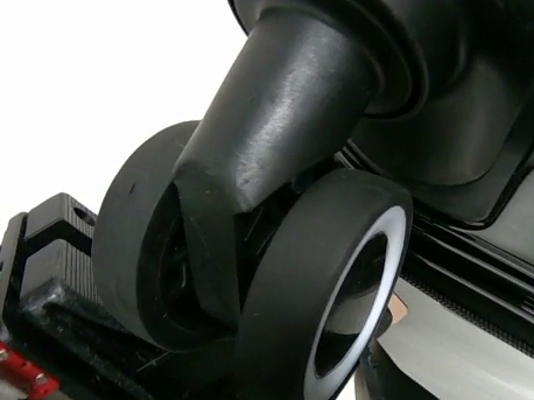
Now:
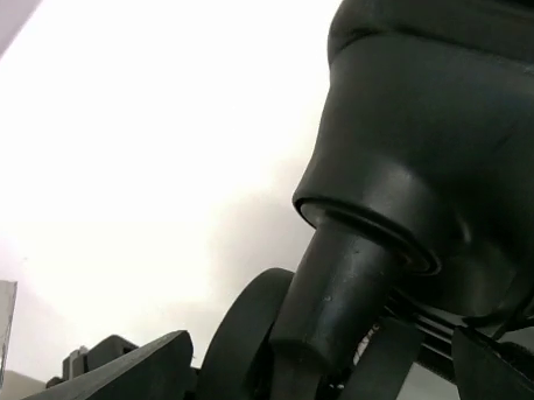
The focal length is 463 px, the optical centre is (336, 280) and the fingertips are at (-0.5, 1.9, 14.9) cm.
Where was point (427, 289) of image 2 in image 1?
[400, 153]
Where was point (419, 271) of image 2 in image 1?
[390, 111]
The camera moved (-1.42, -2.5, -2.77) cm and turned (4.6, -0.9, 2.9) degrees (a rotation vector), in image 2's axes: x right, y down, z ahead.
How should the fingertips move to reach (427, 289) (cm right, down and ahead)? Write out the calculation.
Match in image 1: (400, 153)
Lens distortion: small
Corrected for the turn = (400, 153) rotated by (-4.6, 0.9, -2.9) degrees = (401, 189)
Shift in y = 189 - 289 = -100 px
Pixels from centre = 189 - 280 = -91 px
Depth = (focal length * move down - pixels from centre * move ahead) / shift = (463 * (-2.5) - (-91) * (-2.77)) / (-100) = (-1157.5 - 252.07) / (-100) = -1409.57 / (-100) = 14.1 cm
Right of the camera = (x - centre x) * depth / focal length = (427 - 336) * 14.1 / 463 = 2.8 cm
Down from the camera = (y - centre y) * depth / focal length = (289 - 280) * 14.1 / 463 = 0.3 cm
From the fingertips = (right, down, depth) - fingertips = (2.8, 0.3, 14.1) - (-0.5, 1.9, 14.9) = (3.3, -1.6, -0.8) cm
Between the fingers? maybe
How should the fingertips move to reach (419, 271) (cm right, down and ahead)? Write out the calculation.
Match in image 1: (390, 111)
Lens distortion: small
Corrected for the turn = (390, 111) rotated by (-4.6, 0.9, -2.9) degrees = (388, 149)
Shift in y = 149 - 271 = -122 px
Pixels from centre = 149 - 280 = -131 px
Depth = (focal length * move down - pixels from centre * move ahead) / shift = (463 * (-2.5) - (-131) * (-2.77)) / (-122) = (-1157.5 - 362.87) / (-122) = -1520.37 / (-122) = 12.5 cm
Right of the camera = (x - centre x) * depth / focal length = (419 - 336) * 12.5 / 463 = 2.2 cm
Down from the camera = (y - centre y) * depth / focal length = (271 - 280) * 12.5 / 463 = -0.2 cm
From the fingertips = (right, down, depth) - fingertips = (2.2, -0.2, 12.5) - (-0.5, 1.9, 14.9) = (2.7, -2.1, -2.4) cm
Between the fingers? no
